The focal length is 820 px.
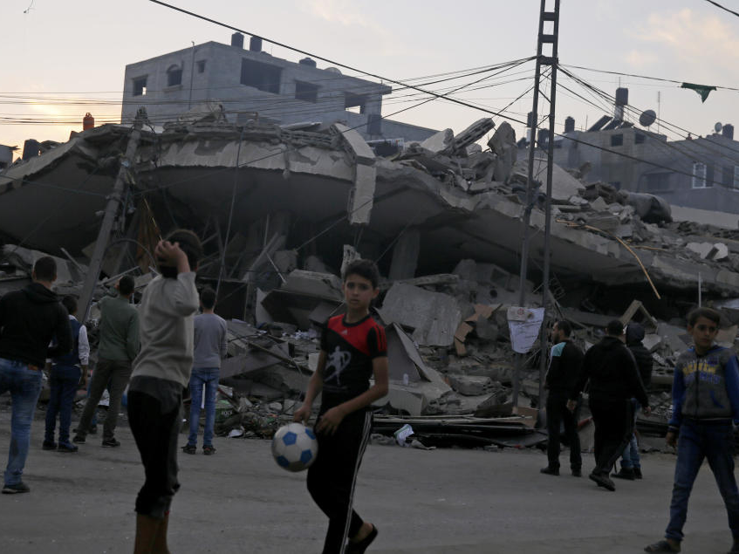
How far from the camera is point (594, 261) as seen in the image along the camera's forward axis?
71.9 feet

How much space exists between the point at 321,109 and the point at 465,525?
46.7 m

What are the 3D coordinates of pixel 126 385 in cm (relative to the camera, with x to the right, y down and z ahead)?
(-261, 116, 873)

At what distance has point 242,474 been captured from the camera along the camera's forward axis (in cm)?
766

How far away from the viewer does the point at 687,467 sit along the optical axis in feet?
17.7

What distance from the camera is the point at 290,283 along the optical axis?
58.1 feet

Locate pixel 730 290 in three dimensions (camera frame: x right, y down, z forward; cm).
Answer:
(1016, 39, 2303)

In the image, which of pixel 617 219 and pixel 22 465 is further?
pixel 617 219

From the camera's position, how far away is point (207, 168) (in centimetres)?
1920

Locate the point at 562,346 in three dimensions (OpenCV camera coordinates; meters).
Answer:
(2.15, 0.78, 9.10)

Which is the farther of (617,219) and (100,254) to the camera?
(617,219)

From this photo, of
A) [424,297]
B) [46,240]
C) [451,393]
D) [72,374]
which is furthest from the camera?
[46,240]

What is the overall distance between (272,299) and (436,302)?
12.4 ft

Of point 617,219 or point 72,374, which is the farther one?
point 617,219

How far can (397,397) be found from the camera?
1294 cm

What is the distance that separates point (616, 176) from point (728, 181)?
6762 millimetres

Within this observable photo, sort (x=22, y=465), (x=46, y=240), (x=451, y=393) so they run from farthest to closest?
(x=46, y=240) → (x=451, y=393) → (x=22, y=465)

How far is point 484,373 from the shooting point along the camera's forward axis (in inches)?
670

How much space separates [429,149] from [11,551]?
19295 millimetres

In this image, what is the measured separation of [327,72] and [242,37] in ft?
19.1

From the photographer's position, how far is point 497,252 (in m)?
22.4

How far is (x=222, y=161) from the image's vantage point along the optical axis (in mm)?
18949

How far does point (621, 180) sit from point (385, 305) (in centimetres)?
3737
